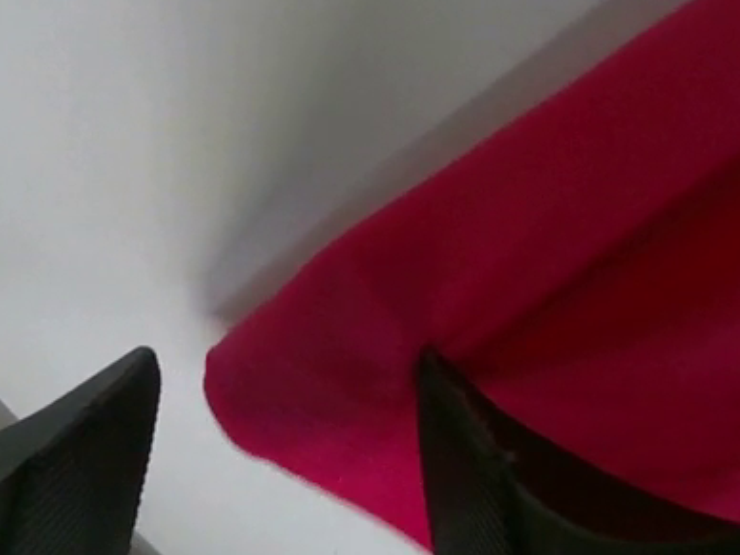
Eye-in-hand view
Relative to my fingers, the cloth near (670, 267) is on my right.
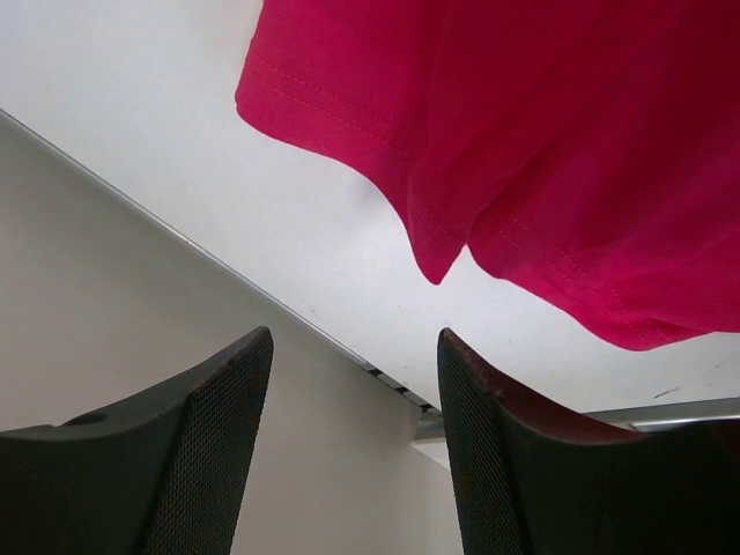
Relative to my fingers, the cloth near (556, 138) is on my right.
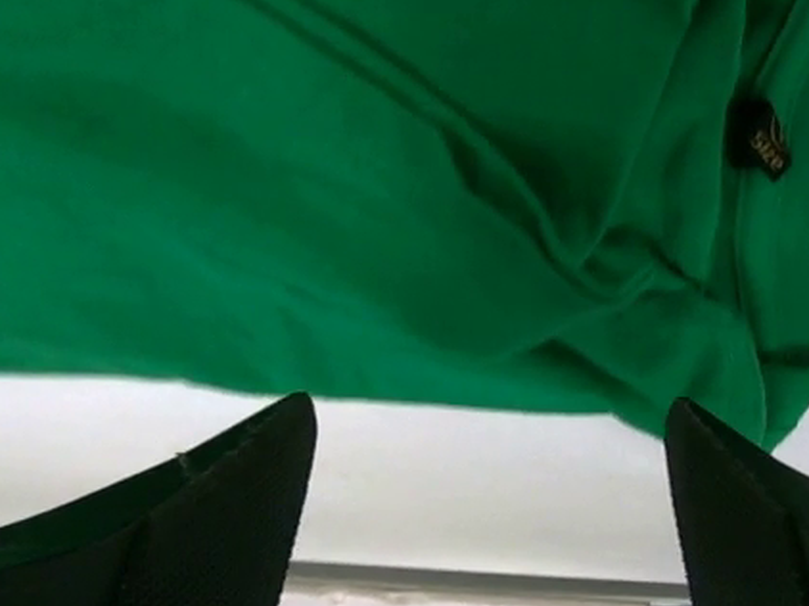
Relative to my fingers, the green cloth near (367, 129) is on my left.
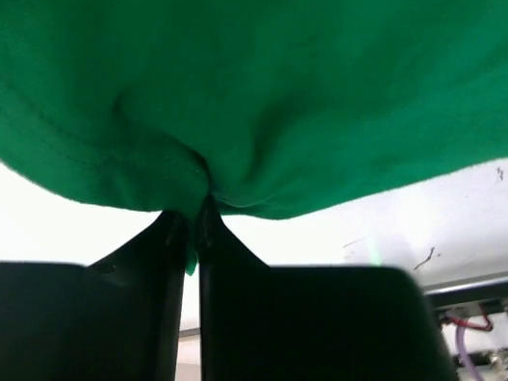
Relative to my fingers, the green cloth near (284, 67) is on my right.
